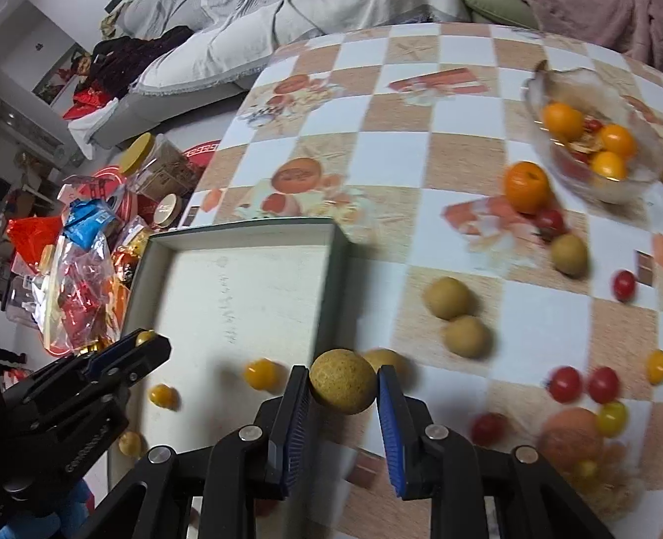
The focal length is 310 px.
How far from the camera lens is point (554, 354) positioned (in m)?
0.144

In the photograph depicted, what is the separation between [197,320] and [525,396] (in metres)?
0.257

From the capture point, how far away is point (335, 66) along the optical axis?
326mm

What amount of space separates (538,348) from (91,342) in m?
0.708

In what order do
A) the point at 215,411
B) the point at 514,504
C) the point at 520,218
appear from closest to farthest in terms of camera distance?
the point at 514,504, the point at 520,218, the point at 215,411

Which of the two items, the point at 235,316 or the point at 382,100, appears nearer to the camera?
the point at 235,316

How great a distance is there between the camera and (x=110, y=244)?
586 mm

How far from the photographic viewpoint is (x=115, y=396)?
11.3 cm

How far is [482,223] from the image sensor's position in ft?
0.630

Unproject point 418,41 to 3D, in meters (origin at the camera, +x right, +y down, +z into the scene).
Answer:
(0.103, -0.287, 0.290)

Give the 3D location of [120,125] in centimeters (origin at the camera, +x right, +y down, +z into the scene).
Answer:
(-145.7, -103.5, 156.9)

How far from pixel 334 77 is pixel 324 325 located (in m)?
0.301

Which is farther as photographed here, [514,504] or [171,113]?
[171,113]

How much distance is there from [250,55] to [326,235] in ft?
3.705

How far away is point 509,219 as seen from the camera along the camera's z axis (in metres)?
0.185

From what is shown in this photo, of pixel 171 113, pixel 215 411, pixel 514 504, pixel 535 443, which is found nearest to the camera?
pixel 514 504

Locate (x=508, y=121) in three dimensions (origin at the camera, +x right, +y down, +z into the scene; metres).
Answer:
(0.153, -0.135, 0.214)

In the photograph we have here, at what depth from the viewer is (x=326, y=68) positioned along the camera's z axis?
33.2cm

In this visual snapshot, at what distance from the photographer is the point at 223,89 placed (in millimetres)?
1181

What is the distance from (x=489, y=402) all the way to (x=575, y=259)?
0.102m

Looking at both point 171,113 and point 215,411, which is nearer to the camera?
point 215,411

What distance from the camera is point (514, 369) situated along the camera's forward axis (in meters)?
0.151

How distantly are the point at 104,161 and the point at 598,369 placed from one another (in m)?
3.141
